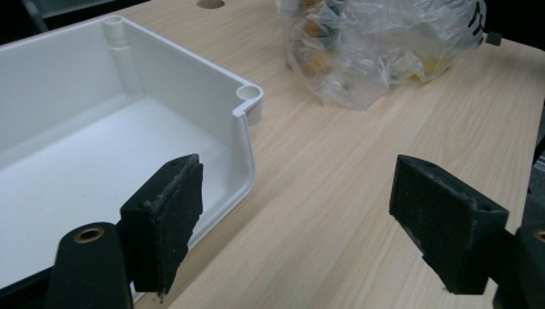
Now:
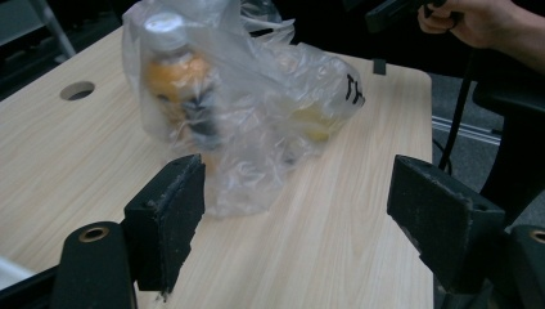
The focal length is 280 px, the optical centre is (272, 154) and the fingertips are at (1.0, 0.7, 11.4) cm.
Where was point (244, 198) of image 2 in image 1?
[346, 95]
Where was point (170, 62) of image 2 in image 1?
out of view
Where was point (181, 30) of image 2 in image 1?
out of view
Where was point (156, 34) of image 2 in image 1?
out of view
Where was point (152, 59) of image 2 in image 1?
out of view
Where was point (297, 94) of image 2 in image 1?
[422, 11]
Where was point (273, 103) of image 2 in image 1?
[395, 16]
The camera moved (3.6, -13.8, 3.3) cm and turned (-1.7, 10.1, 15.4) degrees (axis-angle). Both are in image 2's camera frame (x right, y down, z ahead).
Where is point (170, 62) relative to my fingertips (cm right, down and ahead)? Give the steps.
Same point in image 1: out of view, so can't triangulate
Estimated depth ≈ 22.5 cm
Right of the camera = (x - centre x) × depth / focal length = (170 - 272) × 22.5 / 280 = -8.2 cm
Down from the camera = (y - centre y) × depth / focal length = (62 - 154) × 22.5 / 280 = -7.4 cm
From the fingertips = (right, down, depth) - fingertips = (-8.2, -7.4, 22.5) - (1.0, 0.7, 11.4) = (-9.2, -8.1, 11.1) cm
Between the fingers? no
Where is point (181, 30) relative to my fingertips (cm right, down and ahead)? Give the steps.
Same point in image 1: out of view, so can't triangulate
Estimated depth ≈ 21.6 cm
Right of the camera ≈ -7.1 cm
Down from the camera ≈ -9.7 cm
From the fingertips = (right, down, depth) - fingertips = (-7.1, -9.7, 21.6) - (1.0, 0.7, 11.4) = (-8.1, -10.4, 10.2) cm
Between the fingers? no
